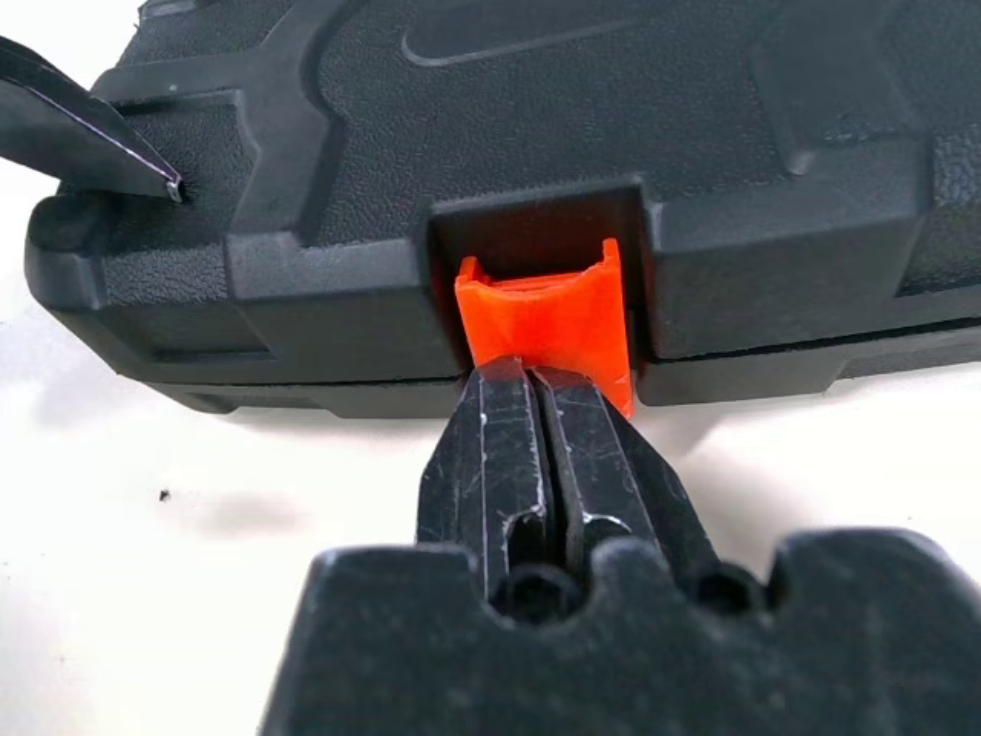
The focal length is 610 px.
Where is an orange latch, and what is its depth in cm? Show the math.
Pixel: (544, 315)
Opposite edges: (467, 343), (626, 327)
Span in the image = √((626 − 467)² + (343 − 327)²) = 160 px
True span ≈ 2.6 cm
Distance from the camera = focal length × true span / span in the image = 610 × 2.6 / 160 = 9.9 cm
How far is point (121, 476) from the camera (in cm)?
16.2
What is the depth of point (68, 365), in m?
0.187
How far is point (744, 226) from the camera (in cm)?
8.9
